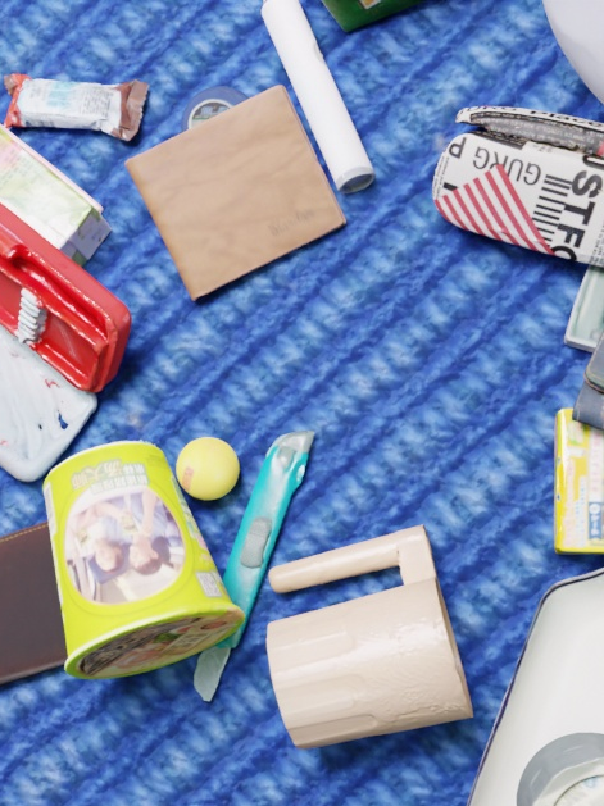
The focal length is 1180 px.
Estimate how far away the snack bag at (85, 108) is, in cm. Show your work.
Opposite edges: (5, 87), (147, 96)
True size ≈ 9.8 cm
Apparent size = √((147 - 5)² + (96 - 87)²) = 142 px
Depth = focal length · true size / apparent size = 1180 · 9.8 / 142 = 81.4 cm
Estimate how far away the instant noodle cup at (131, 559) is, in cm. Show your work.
Opposite edges: (64, 460), (167, 665)
True size ≈ 14.1 cm
Apparent size = √((167 - 64)² + (665 - 460)²) = 229 px
Depth = focal length · true size / apparent size = 1180 · 14.1 / 229 = 72.7 cm
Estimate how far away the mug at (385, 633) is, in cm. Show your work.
Opposite edges: (334, 549), (383, 735)
True size ≈ 11.5 cm
Apparent size = √((383 - 334)² + (735 - 549)²) = 192 px
Depth = focal length · true size / apparent size = 1180 · 11.5 / 192 = 70.7 cm
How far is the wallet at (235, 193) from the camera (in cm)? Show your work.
Opposite edges: (157, 229), (315, 151)
True size ≈ 11.5 cm
Apparent size = √((315 - 157)² + (229 - 151)²) = 176 px
Depth = focal length · true size / apparent size = 1180 · 11.5 / 176 = 77.1 cm
